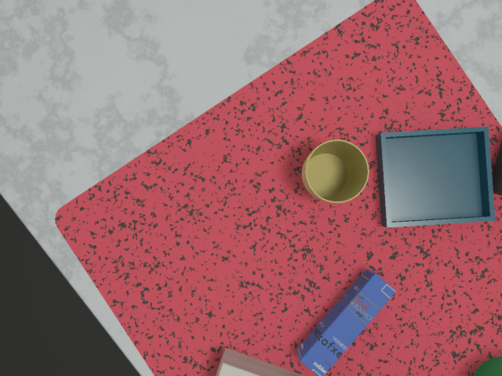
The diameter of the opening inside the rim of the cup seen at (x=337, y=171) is 0.053 m.
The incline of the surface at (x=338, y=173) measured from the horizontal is 0°.
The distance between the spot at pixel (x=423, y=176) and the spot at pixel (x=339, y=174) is 0.085 m.
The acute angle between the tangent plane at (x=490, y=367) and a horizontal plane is 87°.
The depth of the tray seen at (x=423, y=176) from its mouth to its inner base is 0.017 m.
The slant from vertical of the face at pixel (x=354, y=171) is 5°.
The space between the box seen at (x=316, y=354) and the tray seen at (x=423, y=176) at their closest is 0.044 m.
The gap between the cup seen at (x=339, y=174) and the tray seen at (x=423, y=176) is 0.028 m.
